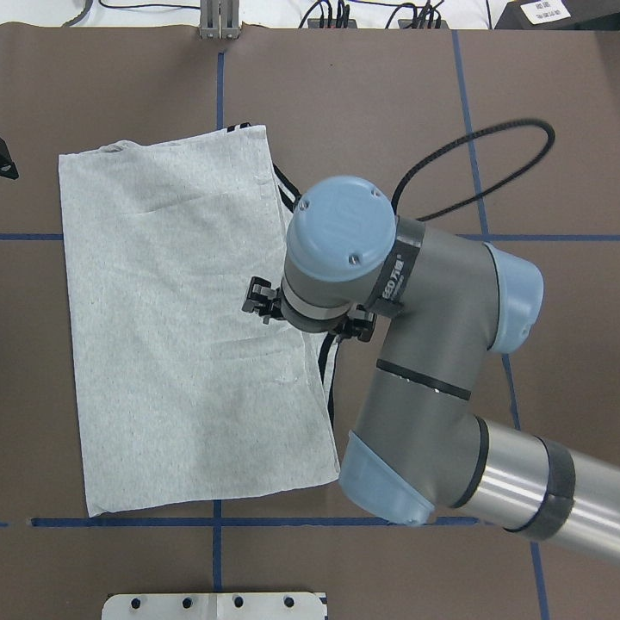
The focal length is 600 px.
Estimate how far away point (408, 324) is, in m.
0.461
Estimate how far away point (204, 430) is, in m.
0.787
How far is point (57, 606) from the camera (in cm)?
72.1
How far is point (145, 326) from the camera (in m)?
0.842
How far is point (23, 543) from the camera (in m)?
0.743
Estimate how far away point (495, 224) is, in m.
0.910
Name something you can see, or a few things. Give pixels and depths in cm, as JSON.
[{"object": "aluminium frame post", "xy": [218, 19], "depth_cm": 99.3}]
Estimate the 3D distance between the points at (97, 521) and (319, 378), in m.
0.339
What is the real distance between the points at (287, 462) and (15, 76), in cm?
75.2
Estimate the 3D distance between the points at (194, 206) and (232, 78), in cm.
25.8
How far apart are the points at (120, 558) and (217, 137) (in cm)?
61.4
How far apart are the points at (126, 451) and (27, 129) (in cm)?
54.2
